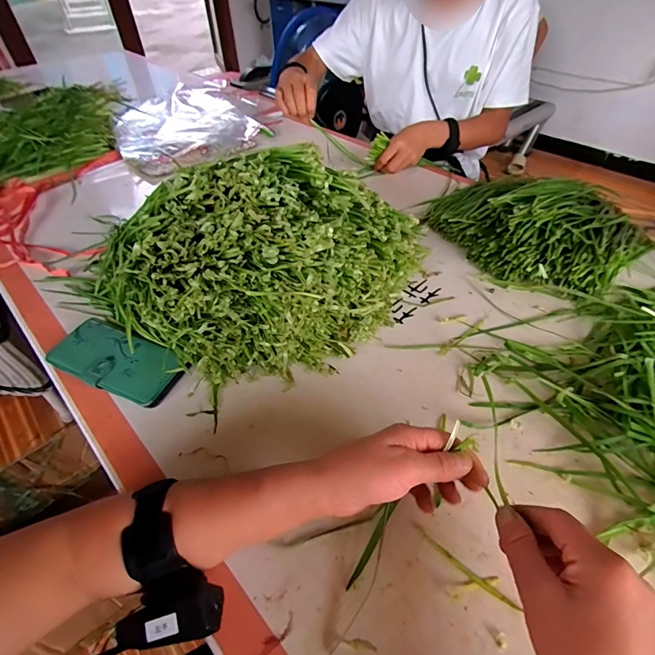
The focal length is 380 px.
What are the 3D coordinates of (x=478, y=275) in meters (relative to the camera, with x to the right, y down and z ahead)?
(0.222, -0.077, 0.566)

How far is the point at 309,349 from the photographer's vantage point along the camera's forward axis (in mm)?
452

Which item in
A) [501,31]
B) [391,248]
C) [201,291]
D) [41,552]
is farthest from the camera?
[501,31]

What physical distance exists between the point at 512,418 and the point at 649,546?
139mm

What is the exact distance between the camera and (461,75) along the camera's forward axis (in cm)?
81.8

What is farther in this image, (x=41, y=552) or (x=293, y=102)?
(x=293, y=102)

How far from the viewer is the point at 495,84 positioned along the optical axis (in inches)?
32.46

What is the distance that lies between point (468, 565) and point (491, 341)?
0.836 feet

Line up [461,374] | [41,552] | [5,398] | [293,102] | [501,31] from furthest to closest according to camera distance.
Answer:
[5,398] > [501,31] > [293,102] > [461,374] > [41,552]

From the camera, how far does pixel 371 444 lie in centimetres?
28.8

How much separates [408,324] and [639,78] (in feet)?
8.00

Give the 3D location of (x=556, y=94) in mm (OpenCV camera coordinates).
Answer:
(1318, -1340, 2232)

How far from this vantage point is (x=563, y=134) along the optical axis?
2.31 metres

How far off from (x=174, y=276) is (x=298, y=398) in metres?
0.19

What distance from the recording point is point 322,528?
33.0 cm

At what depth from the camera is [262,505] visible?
0.914 ft

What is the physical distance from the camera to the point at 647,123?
2.05 m

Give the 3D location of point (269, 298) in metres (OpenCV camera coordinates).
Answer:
(-0.061, -0.031, 0.406)

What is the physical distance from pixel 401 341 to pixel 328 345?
94 mm

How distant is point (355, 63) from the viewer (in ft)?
2.97

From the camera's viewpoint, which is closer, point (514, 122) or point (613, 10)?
point (613, 10)

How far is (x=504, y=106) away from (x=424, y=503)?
34.66 inches

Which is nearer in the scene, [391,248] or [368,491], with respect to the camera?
[368,491]
